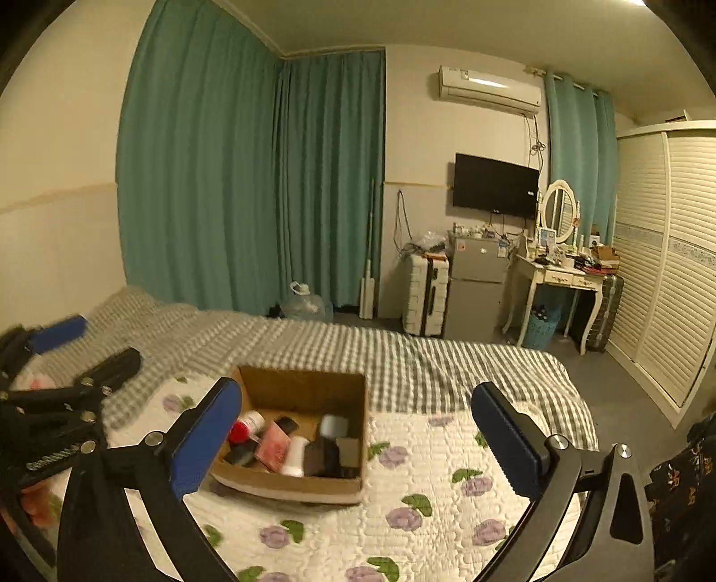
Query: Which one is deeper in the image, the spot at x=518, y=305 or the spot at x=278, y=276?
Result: the spot at x=278, y=276
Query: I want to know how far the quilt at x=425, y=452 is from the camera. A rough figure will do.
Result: 15 inches
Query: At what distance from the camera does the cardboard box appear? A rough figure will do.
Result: 17 inches
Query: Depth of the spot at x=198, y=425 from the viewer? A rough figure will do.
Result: 3 inches
